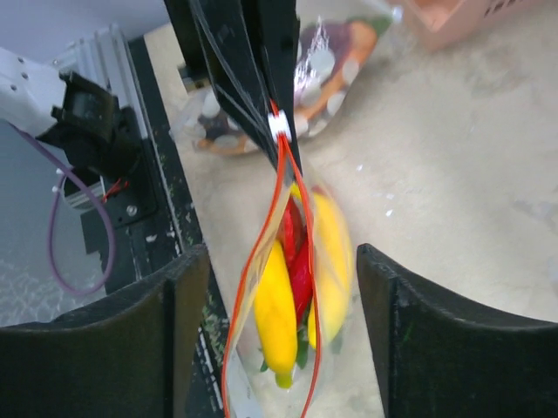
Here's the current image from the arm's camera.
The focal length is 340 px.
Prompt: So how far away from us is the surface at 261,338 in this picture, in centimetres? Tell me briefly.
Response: In this image, the depth of the surface at 261,338 is roughly 33.1 cm.

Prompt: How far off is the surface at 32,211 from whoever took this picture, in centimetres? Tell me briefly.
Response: Relative to the camera, the surface at 32,211 sits at a depth of 51.5 cm.

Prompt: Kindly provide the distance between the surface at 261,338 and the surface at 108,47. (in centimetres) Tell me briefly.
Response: Measured in 3D, the distance from the surface at 261,338 to the surface at 108,47 is 58.2 cm.

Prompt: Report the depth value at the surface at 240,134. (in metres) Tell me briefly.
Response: The surface at 240,134 sits 0.412 m from the camera.

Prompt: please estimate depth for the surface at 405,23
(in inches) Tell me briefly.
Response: The surface at 405,23 lies at roughly 19.8 in from the camera.

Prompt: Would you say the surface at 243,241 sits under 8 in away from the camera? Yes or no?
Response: No.

